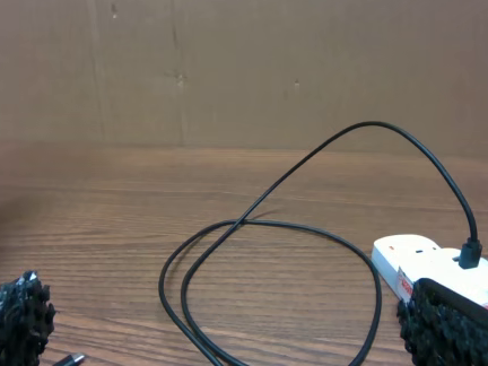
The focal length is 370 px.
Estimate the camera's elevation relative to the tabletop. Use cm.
25.9
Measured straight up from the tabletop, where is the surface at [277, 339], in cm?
0.0
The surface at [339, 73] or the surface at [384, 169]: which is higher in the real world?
surface at [339, 73]
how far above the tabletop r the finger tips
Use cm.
18.6
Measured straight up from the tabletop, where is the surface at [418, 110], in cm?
7.3
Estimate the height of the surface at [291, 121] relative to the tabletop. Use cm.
4.9
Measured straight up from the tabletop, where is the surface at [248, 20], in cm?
20.8
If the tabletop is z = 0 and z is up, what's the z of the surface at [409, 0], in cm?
23.3
